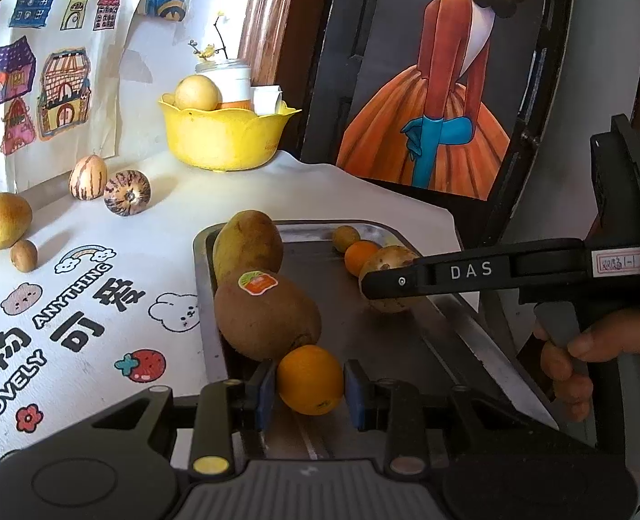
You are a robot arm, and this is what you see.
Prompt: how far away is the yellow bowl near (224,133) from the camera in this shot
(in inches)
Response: Estimated at 15.6in.

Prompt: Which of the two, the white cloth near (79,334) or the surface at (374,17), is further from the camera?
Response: My answer is the surface at (374,17).

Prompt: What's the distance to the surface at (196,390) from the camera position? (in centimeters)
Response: It's 16.4cm away.

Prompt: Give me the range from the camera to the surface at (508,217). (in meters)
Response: The surface at (508,217) sits about 1.261m away.

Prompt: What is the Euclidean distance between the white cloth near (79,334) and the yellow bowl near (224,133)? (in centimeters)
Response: About 30.9cm apart.

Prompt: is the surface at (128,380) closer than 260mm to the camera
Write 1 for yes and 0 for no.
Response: 1

